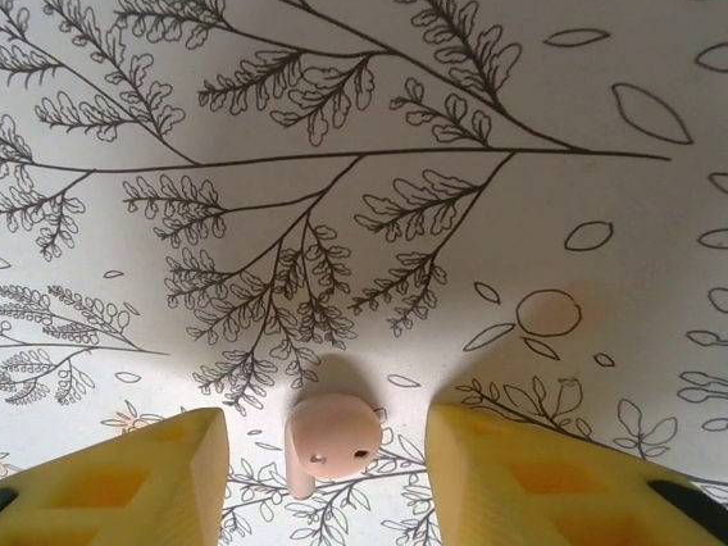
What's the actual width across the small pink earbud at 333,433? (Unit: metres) 0.015 metres
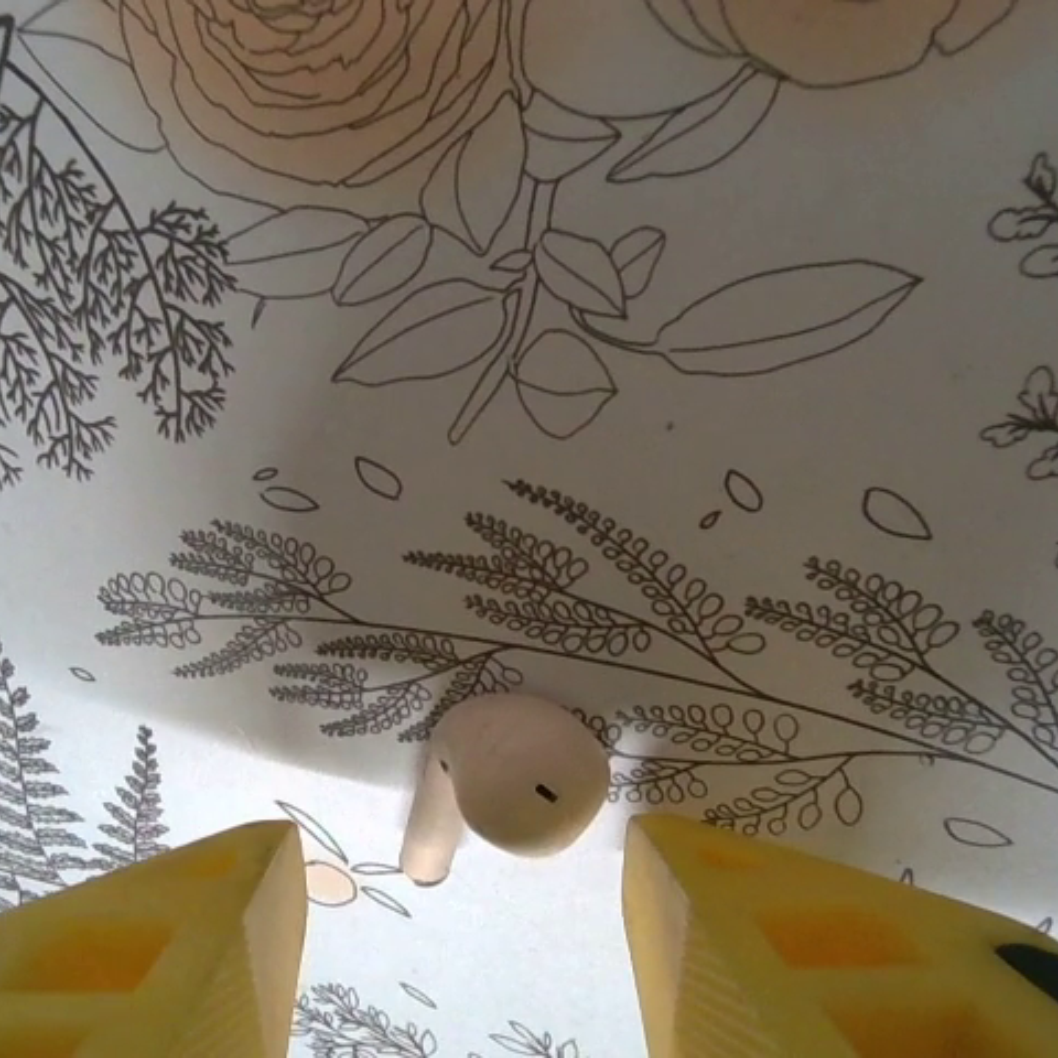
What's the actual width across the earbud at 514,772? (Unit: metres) 0.016 metres
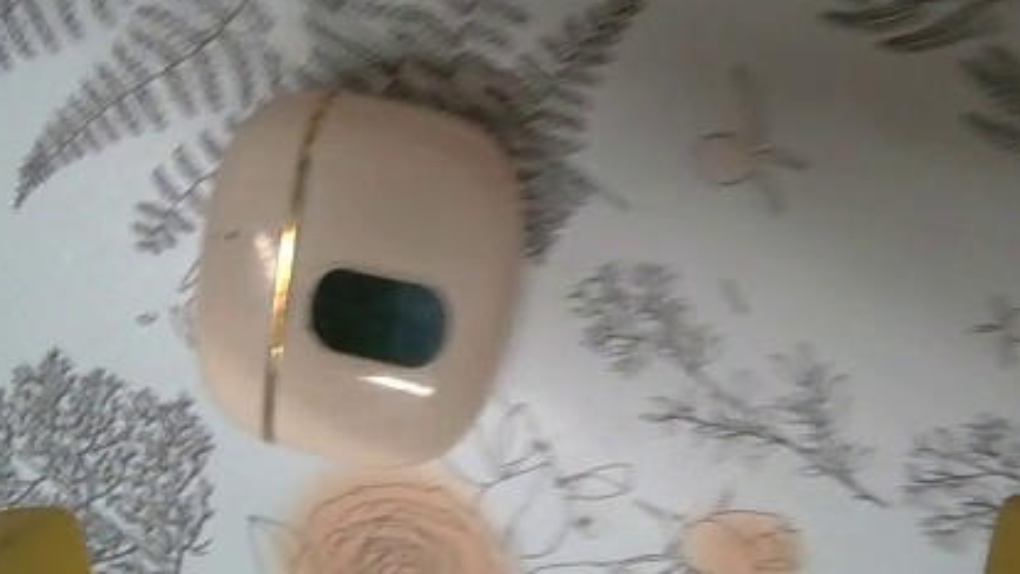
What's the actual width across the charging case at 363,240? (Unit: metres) 0.043 metres
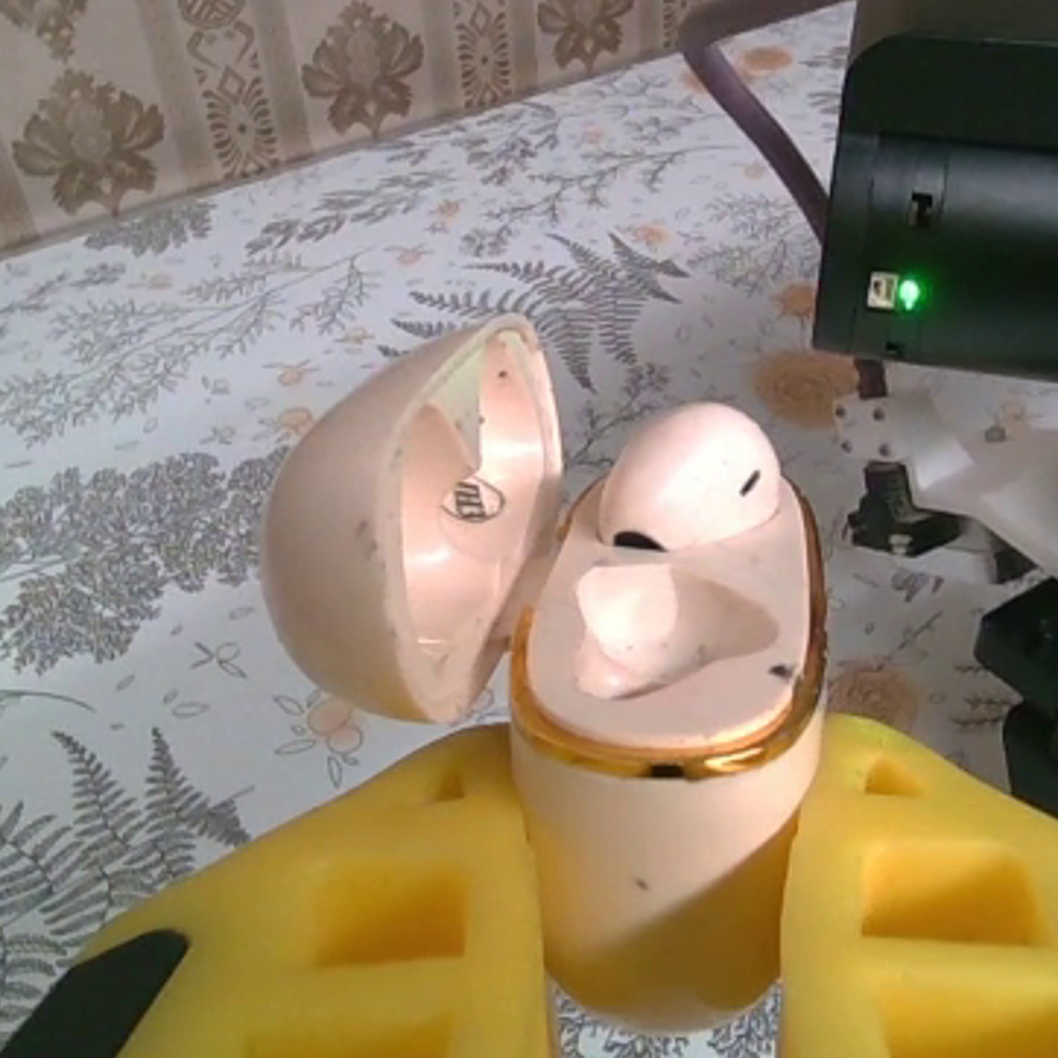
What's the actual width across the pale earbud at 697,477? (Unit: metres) 0.016 metres
